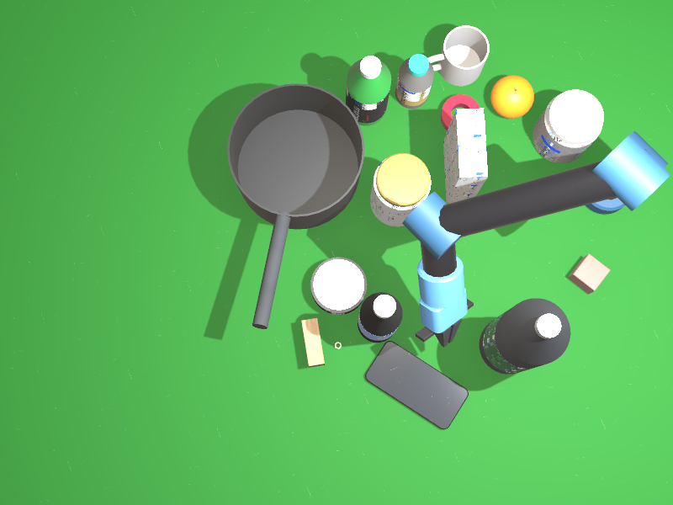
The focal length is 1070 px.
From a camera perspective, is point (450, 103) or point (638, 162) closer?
point (638, 162)

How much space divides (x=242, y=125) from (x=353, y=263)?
0.876 ft

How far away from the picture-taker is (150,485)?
1598 millimetres

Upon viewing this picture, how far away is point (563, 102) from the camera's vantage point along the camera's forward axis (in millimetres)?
1575

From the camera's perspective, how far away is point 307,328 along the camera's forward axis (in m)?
1.602

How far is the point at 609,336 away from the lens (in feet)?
5.378

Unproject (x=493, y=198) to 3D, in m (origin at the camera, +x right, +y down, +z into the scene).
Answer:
(0.193, -0.067, 1.318)

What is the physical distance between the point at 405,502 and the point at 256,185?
1.748ft

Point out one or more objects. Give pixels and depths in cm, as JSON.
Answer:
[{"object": "block", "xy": [313, 342], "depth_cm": 159.8}, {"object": "cube", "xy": [589, 273], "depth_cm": 161.3}]

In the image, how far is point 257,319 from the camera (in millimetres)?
1496

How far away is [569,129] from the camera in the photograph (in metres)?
1.569

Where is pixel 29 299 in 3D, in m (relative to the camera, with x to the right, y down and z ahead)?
(-0.470, 0.071, 1.642)

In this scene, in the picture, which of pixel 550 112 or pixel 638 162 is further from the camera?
pixel 550 112

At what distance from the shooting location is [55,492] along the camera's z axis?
159.5 cm

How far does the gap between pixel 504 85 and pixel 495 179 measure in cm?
14.6

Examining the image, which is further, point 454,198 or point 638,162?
point 454,198

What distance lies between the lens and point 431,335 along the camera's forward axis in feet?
4.856

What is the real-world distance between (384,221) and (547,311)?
359 millimetres
